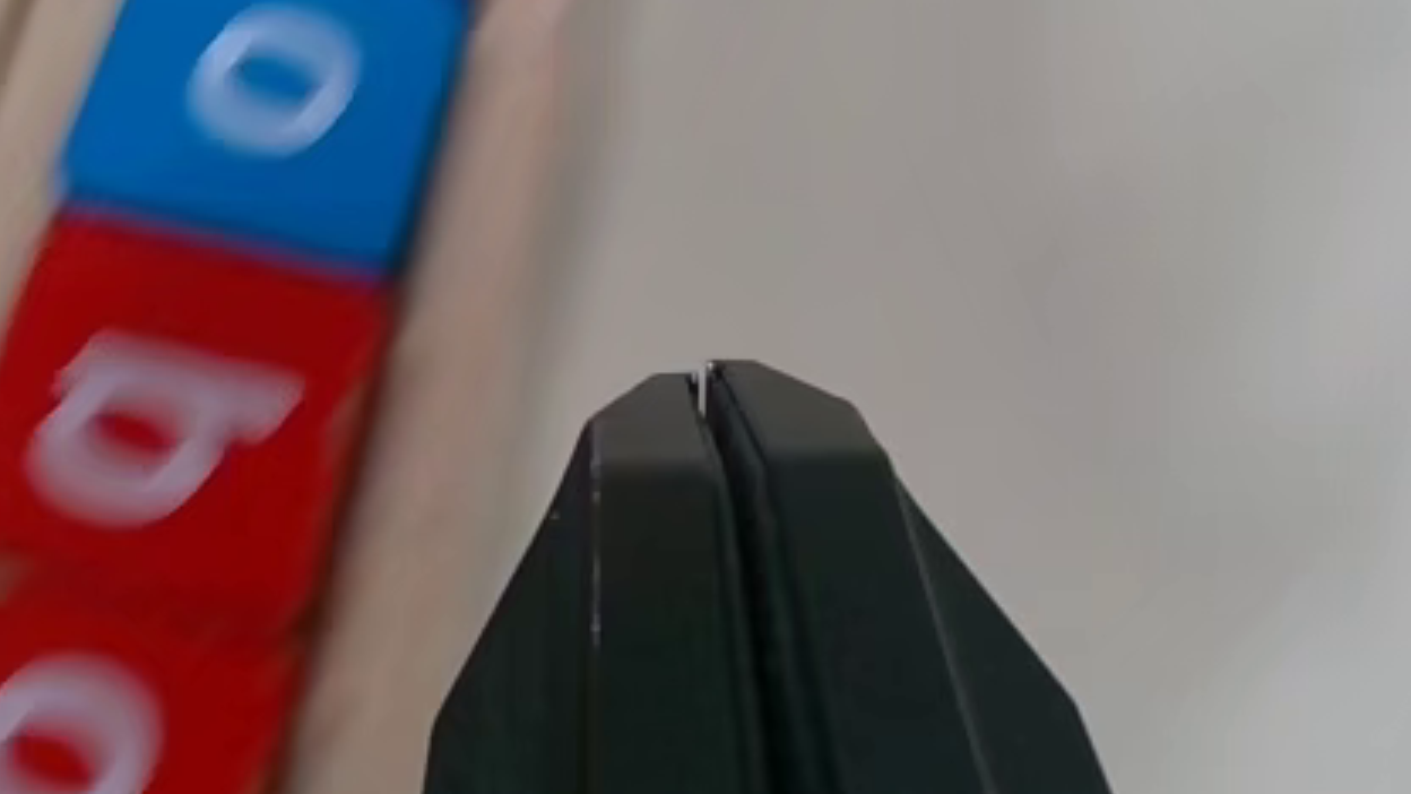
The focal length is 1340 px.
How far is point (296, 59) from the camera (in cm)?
12.8
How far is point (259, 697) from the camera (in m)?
0.110
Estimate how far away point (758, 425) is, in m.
0.080
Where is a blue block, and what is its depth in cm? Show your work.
Location: (269, 89)
Endpoints: (107, 48), (436, 131)
Apparent span = sqrt((436 - 107)**2 + (131 - 48)**2) = 339 px
Real span ~ 3.2 cm
Depth = focal length * real span / apparent span = 1340 * 3.2 / 339 = 12.6 cm
